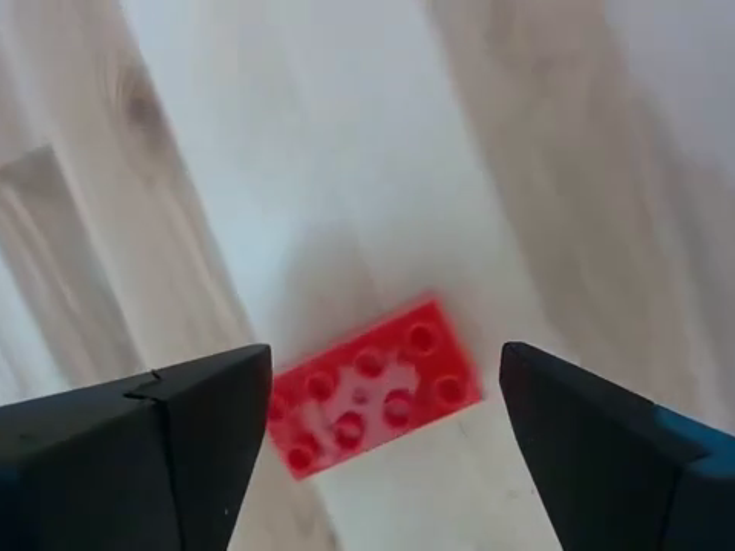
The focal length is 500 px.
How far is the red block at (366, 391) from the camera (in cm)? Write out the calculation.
Actual size ≈ 3.1 cm
Edges: (344, 341), (389, 440)
Apparent size = sqrt((389 - 344)^2 + (440 - 341)^2) = 109 px
Depth = focal length * actual size / apparent size = 500 * 3.1 / 109 = 14.2 cm
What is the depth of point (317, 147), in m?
0.153
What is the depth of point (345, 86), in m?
0.149
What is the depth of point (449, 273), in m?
0.151
